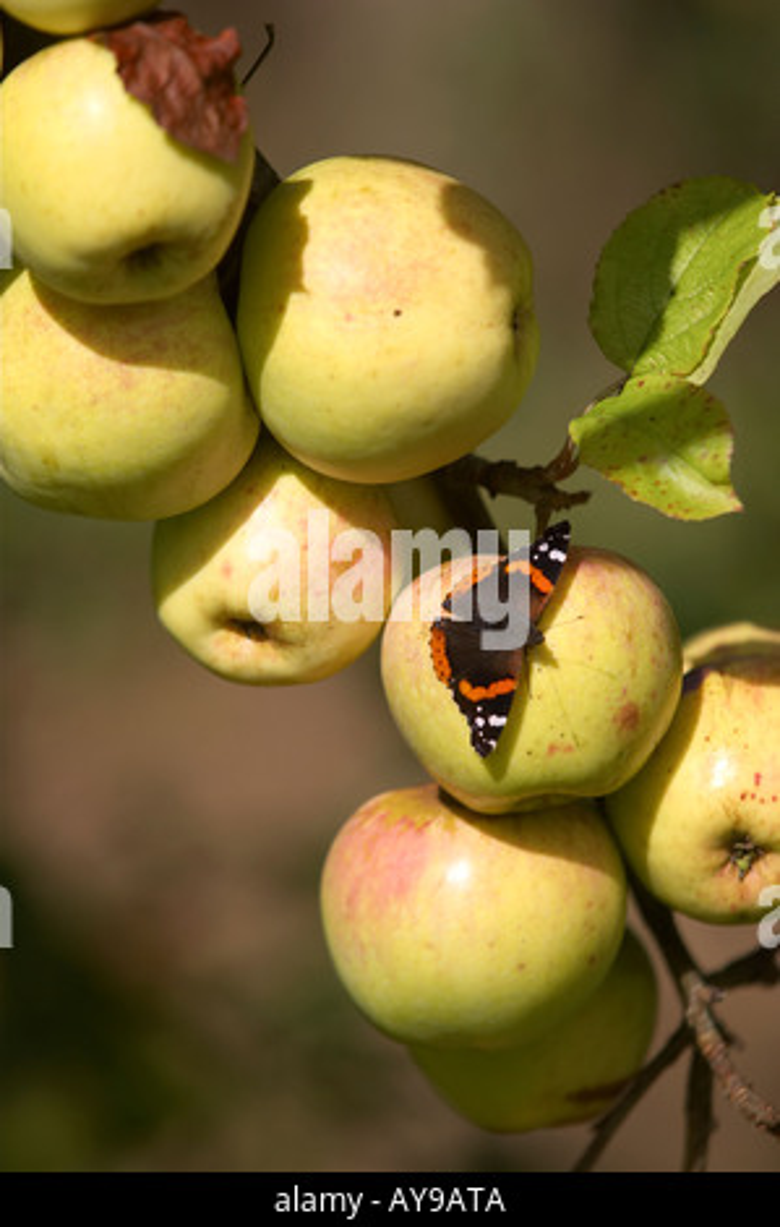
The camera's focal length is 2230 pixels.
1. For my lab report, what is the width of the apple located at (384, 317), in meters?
0.074
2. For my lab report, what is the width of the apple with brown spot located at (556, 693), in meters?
0.068
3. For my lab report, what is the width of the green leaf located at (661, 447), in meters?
0.039
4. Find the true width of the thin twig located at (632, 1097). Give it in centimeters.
0.4
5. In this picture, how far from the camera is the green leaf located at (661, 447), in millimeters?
504
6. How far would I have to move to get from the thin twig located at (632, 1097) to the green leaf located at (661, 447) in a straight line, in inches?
7.3
